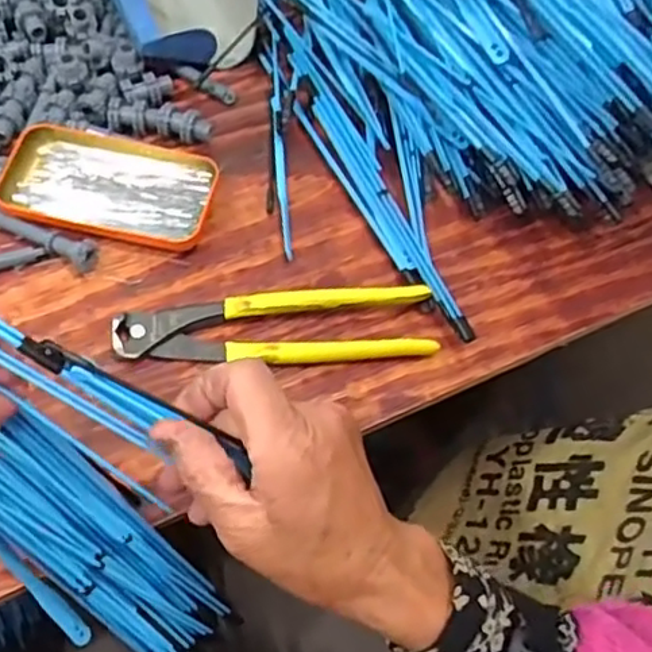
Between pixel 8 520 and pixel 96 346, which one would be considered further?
pixel 96 346

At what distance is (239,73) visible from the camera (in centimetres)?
62.4

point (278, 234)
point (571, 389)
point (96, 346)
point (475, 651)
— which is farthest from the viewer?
point (571, 389)

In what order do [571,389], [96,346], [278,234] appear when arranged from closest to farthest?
1. [96,346]
2. [278,234]
3. [571,389]

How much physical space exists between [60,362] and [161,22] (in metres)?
0.38

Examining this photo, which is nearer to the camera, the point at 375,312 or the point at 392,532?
the point at 392,532

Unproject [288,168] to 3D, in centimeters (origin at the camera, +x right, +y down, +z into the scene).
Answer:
(-2.9, -11.9, 58.0)

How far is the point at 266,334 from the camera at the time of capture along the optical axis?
49.8cm

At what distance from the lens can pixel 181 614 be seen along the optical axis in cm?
44.2

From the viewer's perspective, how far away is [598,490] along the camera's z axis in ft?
2.51

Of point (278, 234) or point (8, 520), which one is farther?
point (278, 234)

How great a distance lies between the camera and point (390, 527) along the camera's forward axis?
350 mm

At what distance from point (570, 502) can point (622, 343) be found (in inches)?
14.02

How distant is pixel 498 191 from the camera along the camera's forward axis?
1.836ft

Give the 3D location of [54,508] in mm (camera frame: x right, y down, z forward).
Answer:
(-138, 93, 370)

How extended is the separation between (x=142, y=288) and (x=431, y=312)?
197 mm

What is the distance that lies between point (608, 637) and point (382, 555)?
12.6 centimetres

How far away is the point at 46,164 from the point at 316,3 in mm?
234

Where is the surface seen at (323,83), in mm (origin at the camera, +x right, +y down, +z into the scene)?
(-3, -179, 571)

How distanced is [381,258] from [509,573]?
17.01 inches

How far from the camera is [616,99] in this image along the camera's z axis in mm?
519

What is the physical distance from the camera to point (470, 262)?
21.58 inches

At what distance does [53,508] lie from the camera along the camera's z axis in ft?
1.21
